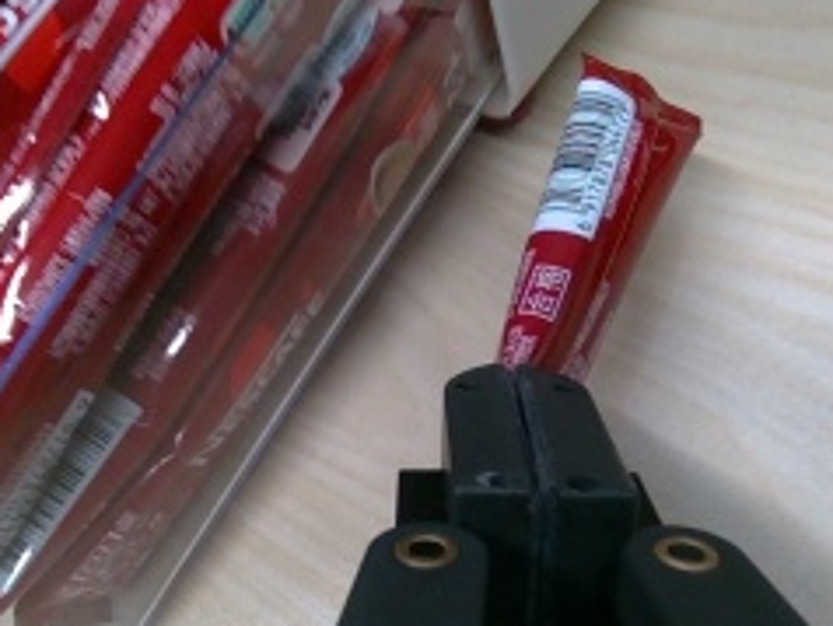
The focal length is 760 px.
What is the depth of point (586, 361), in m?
0.134
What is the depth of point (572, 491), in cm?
7.7
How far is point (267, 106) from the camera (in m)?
0.109
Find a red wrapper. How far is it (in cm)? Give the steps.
Position in the image: (110, 550)
Edges: (55, 623), (458, 47)
Span in pixels = sqrt((458 - 55)^2 + (623 - 47)^2) = 703 px
Physical span: about 12.0 cm
Distance = focal length * physical span / span in pixels = 760 * 12.0 / 703 = 13.0 cm
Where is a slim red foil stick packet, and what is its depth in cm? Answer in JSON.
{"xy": [631, 134], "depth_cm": 11.2}
